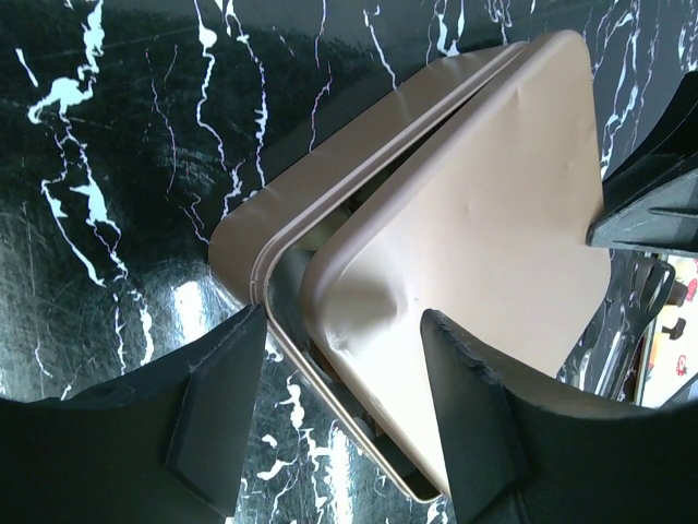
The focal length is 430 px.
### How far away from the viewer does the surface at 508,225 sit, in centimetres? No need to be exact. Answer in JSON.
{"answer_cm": 19}

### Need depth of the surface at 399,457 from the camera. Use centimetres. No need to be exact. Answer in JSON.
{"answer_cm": 19}

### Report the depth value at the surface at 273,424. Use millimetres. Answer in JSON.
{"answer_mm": 233}

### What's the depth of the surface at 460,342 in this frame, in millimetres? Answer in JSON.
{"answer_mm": 111}

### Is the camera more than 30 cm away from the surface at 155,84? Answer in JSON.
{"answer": false}

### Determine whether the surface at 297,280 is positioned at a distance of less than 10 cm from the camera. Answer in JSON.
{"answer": false}

